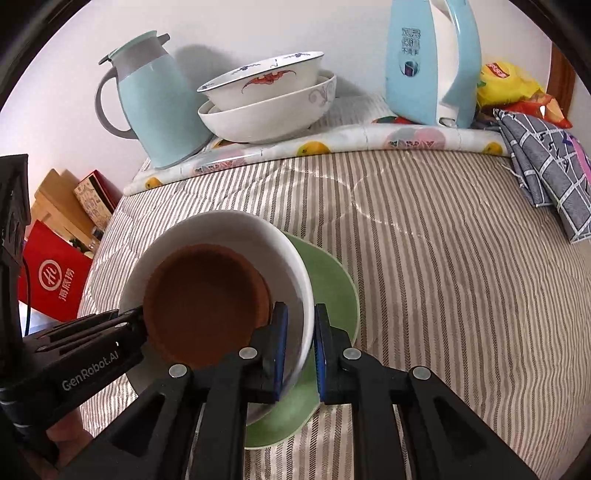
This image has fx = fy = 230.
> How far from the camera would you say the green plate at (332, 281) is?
5.2 inches
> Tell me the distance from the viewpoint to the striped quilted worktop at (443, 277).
6.1 inches
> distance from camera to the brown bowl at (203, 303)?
4.8 inches
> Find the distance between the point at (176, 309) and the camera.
4.5 inches
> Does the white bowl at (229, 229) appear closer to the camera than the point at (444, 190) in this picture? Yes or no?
yes
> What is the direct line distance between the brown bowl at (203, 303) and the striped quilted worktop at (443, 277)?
6.8 inches
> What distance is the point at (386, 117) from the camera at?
11.0 inches
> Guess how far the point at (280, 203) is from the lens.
8.8 inches
